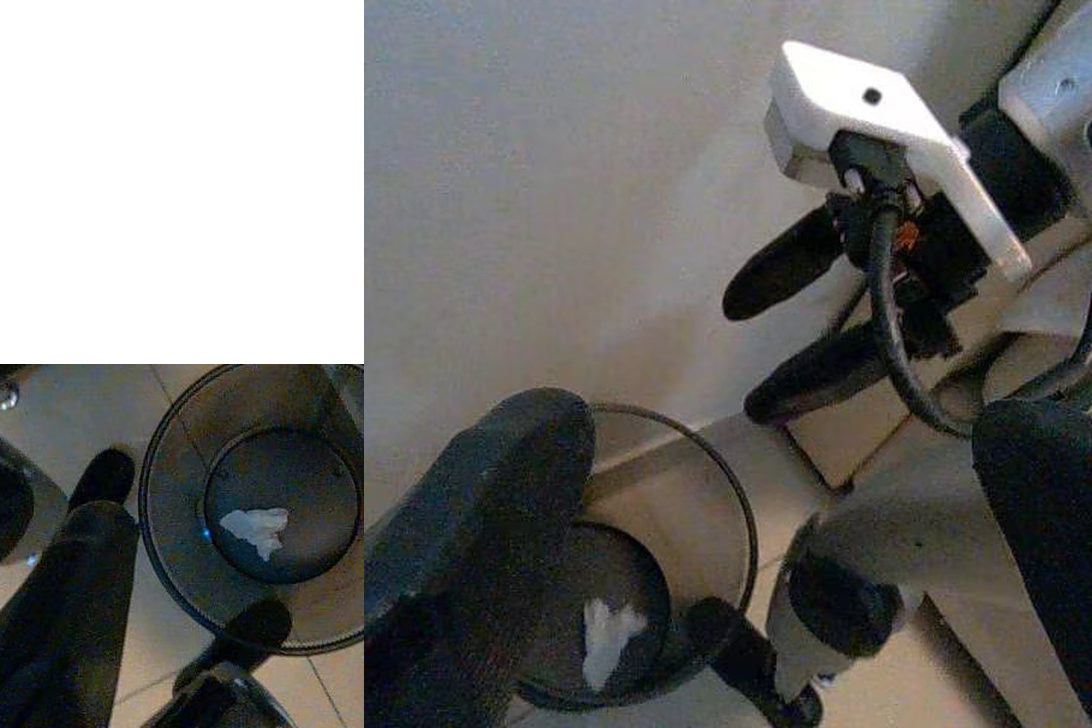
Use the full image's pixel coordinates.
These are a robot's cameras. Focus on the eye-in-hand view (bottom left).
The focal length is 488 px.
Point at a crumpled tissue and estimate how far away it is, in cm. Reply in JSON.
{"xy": [254, 525], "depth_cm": 61.8}
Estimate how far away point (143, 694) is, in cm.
62.7
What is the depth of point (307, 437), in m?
0.617
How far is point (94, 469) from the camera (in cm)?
62.4
